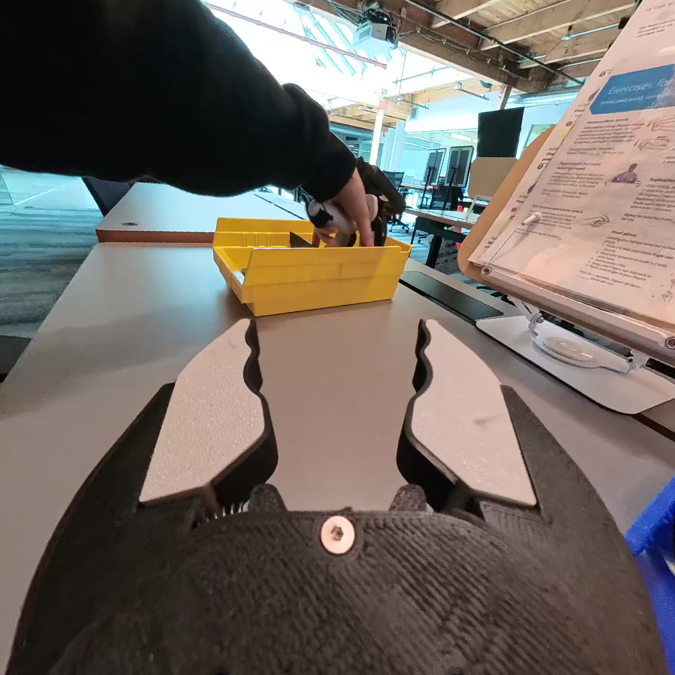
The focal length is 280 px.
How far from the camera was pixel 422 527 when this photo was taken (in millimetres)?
51

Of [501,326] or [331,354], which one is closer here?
[331,354]

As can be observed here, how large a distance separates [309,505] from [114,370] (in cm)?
23.9

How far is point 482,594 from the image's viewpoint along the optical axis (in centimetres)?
4.3

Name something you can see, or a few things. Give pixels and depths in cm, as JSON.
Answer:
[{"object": "bin", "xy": [314, 277], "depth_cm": 42.1}, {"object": "grey tabletop", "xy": [127, 329], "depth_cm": 34.8}, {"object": "document stand", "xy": [591, 204], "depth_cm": 33.2}]

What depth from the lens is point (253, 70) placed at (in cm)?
25.5

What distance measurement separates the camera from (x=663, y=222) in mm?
285

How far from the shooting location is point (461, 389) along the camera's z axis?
0.282ft

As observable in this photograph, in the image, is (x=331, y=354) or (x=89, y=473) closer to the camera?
(x=89, y=473)

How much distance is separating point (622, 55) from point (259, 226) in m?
0.56

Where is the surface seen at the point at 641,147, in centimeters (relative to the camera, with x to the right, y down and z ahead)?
(33.6, -21.0, 31.3)

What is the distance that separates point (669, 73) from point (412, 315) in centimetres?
39.0

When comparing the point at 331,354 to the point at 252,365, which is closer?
the point at 252,365

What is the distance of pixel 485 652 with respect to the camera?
0.04m

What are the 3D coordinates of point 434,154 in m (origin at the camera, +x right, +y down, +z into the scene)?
(0.953, -1.800, 2.785)

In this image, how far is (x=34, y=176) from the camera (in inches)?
174.28

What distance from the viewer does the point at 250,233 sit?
1.744ft

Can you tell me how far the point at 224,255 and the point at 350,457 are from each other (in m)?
0.40
